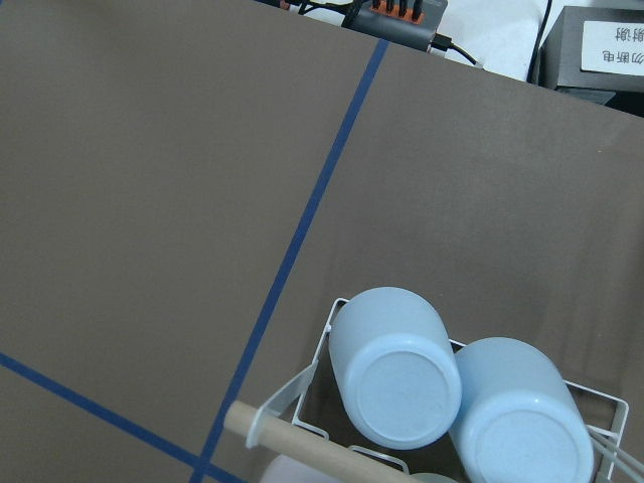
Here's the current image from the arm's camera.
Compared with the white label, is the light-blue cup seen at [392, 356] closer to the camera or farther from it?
closer
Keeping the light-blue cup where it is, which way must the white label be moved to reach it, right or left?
left
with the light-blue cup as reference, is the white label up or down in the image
up
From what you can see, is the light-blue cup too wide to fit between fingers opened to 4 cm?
yep
